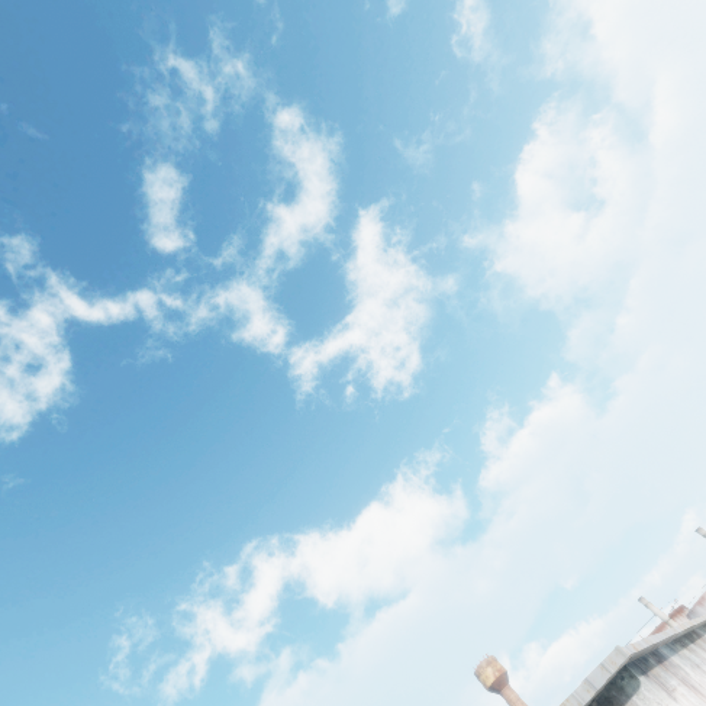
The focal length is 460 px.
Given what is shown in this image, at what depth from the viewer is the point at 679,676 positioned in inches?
502

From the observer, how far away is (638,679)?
427 inches

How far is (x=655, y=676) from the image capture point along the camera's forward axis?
11660 millimetres

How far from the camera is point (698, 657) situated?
15.9m

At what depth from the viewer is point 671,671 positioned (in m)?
12.7

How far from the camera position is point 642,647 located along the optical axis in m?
11.8

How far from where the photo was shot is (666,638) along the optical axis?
14.1 meters
